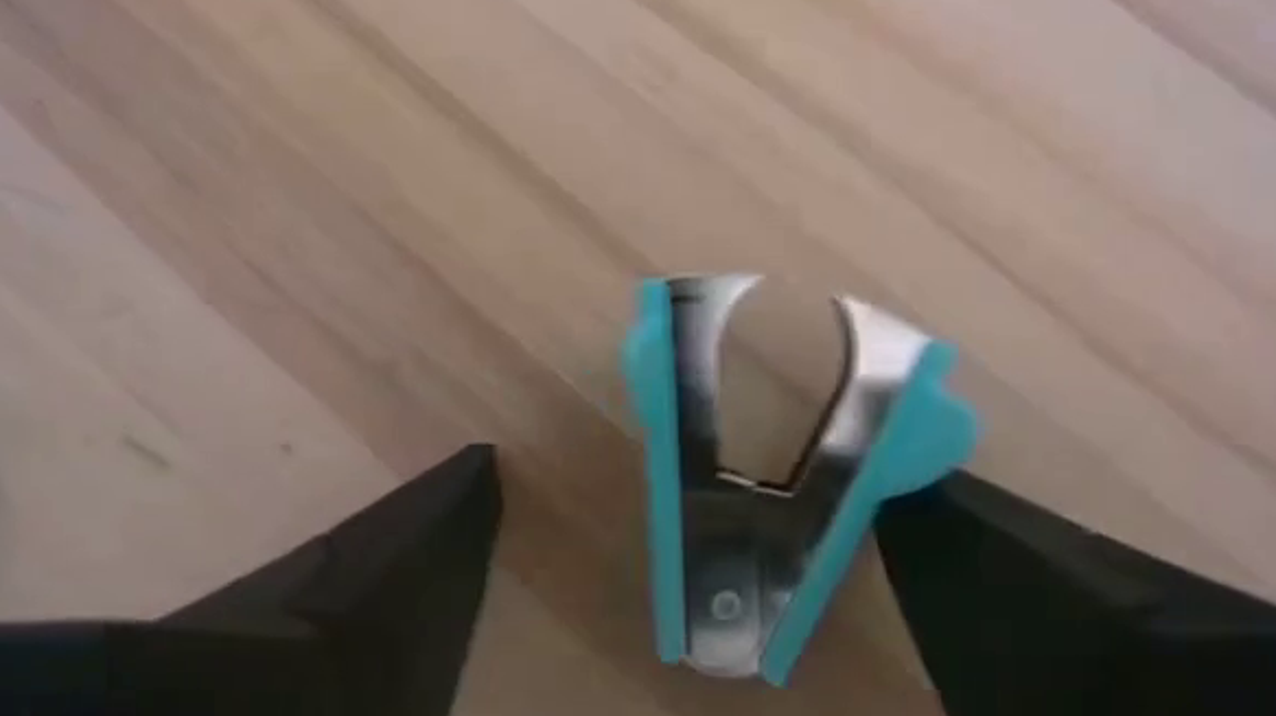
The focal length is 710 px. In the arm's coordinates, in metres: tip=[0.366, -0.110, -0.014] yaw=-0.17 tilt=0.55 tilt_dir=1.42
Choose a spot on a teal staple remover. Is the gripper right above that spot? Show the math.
Teal staple remover: at (754, 541)
Where the gripper would land: (687, 473)
Offset right in the image ≈ 0.006 m
Offset up in the image ≈ -0.009 m
Image right, in the arm's axes = (cos(yaw), sin(yaw)) = (cos(-0.17), sin(-0.17)) = (0.986, -0.169)
Image up, in the arm's axes = (-sin(yaw), cos(yaw)) = (0.169, 0.986)
Move = offset right · image right + offset up · image up = 0.006 · (0.986, -0.169) + (-0.009) · (0.169, 0.986) = (0.004, -0.010) m
Target = tip + move = (0.366, -0.110) + (0.004, -0.010) = (0.370, -0.120) m
Length of the move = √(0.004² + (-0.010)²) = 0.011 m
Lined up (within 0.02 m)? 0.011 < 0.02, so yes
